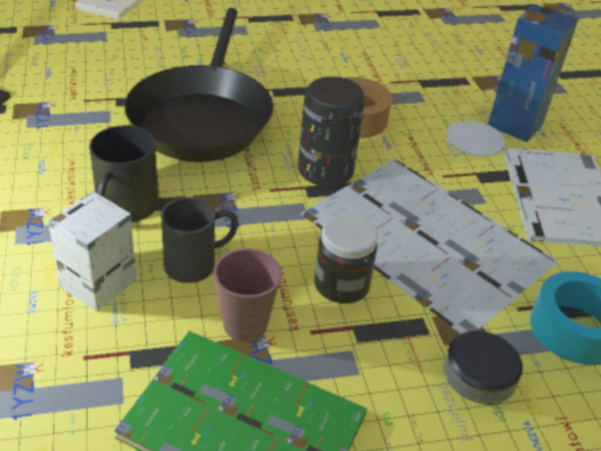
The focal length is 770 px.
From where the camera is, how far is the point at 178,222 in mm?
1006

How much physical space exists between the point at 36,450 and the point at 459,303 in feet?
1.773

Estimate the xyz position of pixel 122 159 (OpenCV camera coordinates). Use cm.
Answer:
(-25.8, -9.5, 110.1)

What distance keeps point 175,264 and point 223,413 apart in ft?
0.714

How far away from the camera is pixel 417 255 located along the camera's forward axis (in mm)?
1069

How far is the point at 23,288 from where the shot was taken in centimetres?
96.8

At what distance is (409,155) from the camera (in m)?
1.237

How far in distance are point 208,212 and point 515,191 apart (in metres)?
0.487

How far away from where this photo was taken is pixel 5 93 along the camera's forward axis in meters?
1.259

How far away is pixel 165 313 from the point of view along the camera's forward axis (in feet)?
3.140

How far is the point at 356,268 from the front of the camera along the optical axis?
37.14 inches

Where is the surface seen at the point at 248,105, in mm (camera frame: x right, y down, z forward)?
(-88, -204, 1294)

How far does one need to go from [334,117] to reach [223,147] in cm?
18.5

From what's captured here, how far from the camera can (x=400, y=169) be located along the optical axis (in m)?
1.209

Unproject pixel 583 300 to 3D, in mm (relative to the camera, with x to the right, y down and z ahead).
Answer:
(360, 95, 1008)

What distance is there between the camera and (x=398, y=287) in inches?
40.23
